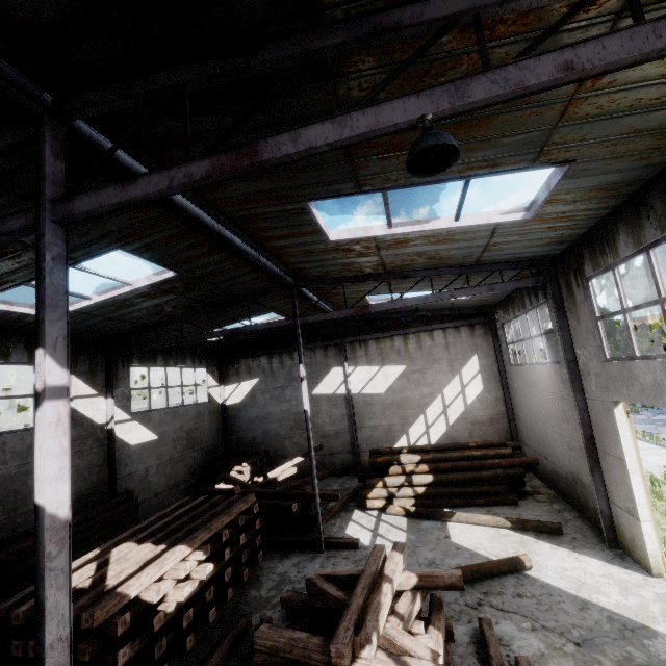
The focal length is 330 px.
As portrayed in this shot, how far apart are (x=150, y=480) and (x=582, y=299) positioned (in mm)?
16916

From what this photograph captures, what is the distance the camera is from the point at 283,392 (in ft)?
64.0

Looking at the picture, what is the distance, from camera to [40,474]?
317cm

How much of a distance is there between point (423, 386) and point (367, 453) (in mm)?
4674

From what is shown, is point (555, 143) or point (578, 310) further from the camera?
point (578, 310)

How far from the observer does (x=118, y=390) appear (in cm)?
1340

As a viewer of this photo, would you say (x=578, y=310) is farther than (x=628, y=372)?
Yes

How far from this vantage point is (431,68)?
3547 mm

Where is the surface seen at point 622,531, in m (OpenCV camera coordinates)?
(7.23, 4.94, 8.30)

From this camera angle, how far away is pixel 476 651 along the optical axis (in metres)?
6.06

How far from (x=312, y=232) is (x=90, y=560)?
8713 millimetres

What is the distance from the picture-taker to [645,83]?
380 cm

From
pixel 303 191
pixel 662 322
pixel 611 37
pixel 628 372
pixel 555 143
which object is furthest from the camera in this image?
pixel 662 322

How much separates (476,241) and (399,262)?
222 cm

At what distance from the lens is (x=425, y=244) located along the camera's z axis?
8461 mm

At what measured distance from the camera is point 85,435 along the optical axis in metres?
11.8

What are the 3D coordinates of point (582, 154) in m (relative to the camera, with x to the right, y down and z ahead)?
(3.77, -2.70, 5.04)

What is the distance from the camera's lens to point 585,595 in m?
7.11

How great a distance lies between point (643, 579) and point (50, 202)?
1269 cm

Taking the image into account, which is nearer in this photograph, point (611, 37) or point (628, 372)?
point (611, 37)

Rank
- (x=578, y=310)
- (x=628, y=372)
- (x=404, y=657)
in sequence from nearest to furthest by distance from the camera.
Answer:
1. (x=404, y=657)
2. (x=628, y=372)
3. (x=578, y=310)

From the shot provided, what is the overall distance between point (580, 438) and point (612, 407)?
2.40 meters

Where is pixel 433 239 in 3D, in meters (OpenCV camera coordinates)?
(2.47, -2.29, 8.20)
